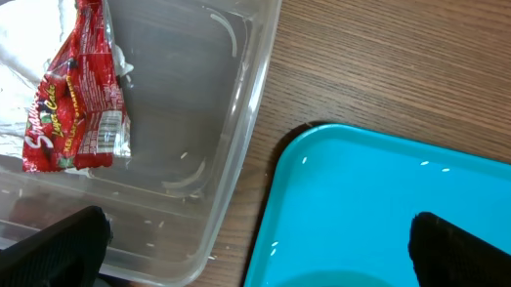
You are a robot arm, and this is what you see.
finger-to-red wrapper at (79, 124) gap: 18 centimeters
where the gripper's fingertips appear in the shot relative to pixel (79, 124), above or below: below
